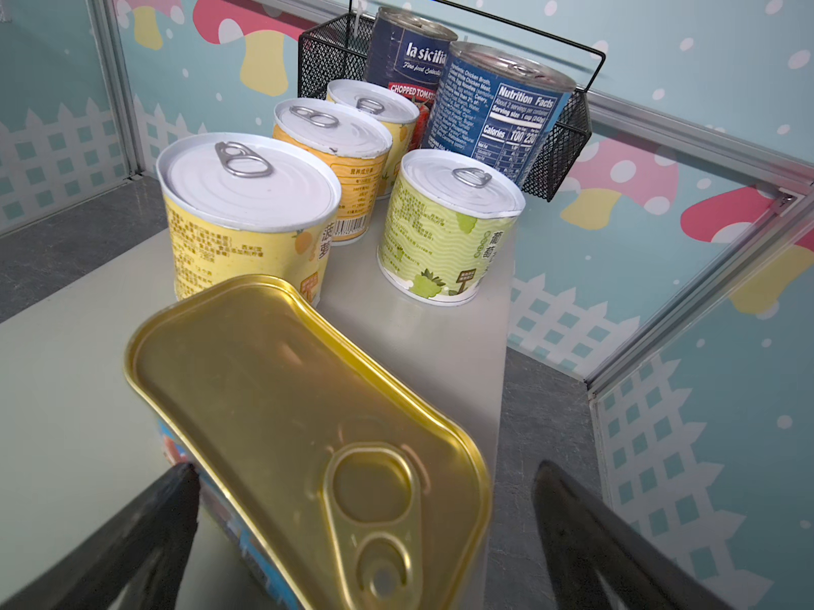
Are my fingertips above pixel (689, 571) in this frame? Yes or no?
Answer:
Yes.
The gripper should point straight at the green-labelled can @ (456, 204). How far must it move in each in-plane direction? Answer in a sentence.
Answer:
Translate 0.051 m right and 0.045 m up.
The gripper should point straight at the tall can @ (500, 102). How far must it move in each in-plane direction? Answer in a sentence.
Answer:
Translate 0.084 m right and 0.090 m up.
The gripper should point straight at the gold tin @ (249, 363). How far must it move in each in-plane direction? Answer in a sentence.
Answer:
Translate 0.031 m left and 0.028 m up.
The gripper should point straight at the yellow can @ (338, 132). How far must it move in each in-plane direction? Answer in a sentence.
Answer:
Translate 0.014 m left and 0.075 m up.
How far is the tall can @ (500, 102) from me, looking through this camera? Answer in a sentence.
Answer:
The camera is 0.205 m from the tall can @ (500, 102).
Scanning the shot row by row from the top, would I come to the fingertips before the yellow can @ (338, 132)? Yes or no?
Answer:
No.
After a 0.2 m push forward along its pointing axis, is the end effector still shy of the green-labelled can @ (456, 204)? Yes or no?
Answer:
No
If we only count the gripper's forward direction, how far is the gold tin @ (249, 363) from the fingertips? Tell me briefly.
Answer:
About 0.015 m along the axis.
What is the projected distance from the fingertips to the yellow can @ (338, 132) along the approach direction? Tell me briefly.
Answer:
Around 0.169 m forward.
